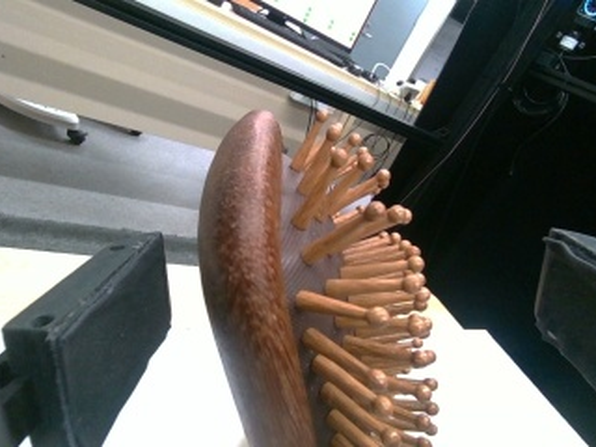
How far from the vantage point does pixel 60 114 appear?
1575mm

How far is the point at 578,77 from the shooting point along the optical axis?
1172 millimetres

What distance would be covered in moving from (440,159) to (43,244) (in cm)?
121.1

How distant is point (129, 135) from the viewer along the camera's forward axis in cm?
190.4

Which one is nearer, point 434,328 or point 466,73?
point 434,328

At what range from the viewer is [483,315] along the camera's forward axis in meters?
1.308

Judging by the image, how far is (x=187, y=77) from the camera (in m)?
1.205

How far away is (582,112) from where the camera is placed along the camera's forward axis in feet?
3.763

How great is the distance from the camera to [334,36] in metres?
1.607

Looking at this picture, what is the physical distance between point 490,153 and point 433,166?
0.665ft

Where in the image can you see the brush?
(256, 280)

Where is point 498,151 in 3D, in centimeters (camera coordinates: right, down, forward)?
(66.6, -23.9, 131.8)

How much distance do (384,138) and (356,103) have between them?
0.534 m

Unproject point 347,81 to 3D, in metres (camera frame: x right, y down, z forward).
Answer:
(0.166, -0.478, 1.349)

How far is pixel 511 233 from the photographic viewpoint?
128.3cm

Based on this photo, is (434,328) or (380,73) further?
(380,73)

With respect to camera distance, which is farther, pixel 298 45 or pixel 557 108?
pixel 298 45

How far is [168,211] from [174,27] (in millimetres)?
830
